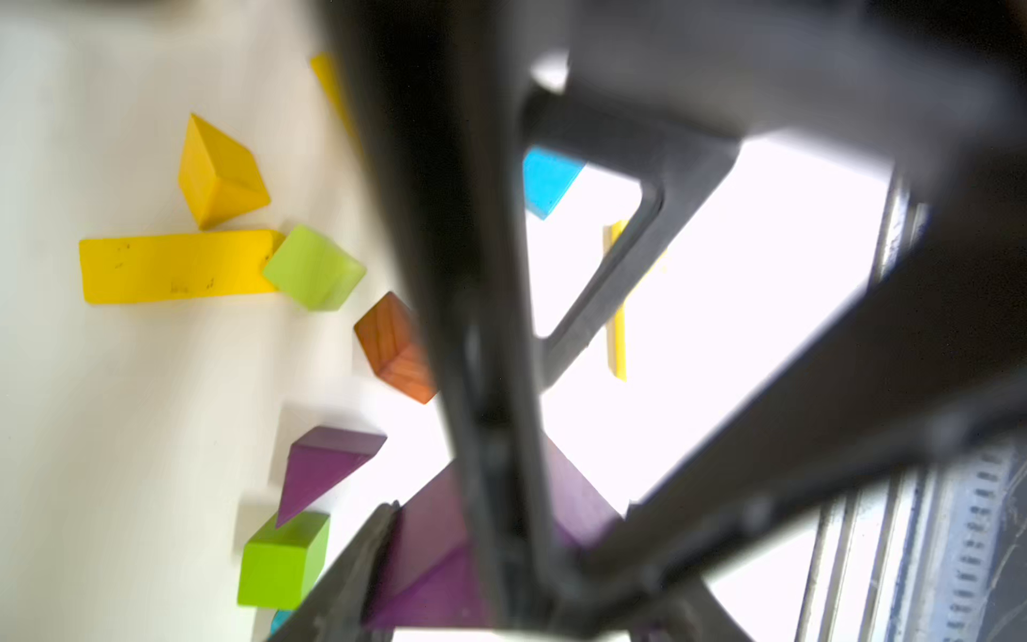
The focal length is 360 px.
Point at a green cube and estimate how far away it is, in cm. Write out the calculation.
Position in the image: (312, 270)
Opposite edges: (293, 298), (334, 243)
Span in the image = √((334 - 293)² + (298 - 243)²) = 69 px
Physical span ≈ 3.2 cm
Distance = focal length · physical span / span in the image = 360 · 3.2 / 69 = 16.7 cm
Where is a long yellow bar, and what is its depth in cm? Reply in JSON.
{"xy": [179, 266], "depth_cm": 18.2}
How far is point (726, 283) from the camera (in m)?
0.23
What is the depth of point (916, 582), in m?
0.24
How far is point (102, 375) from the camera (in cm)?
19.0
